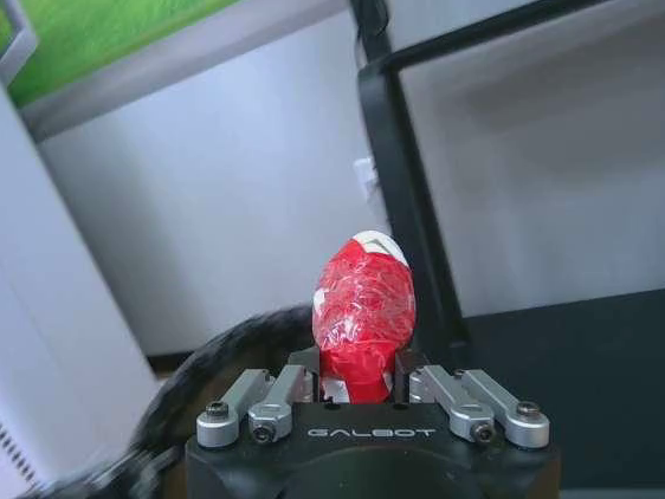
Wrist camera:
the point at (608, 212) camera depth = 31.9in
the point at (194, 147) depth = 40.3in
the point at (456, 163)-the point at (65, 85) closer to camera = The point at (456, 163)
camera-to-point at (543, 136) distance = 31.4in
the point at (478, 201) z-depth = 34.5in
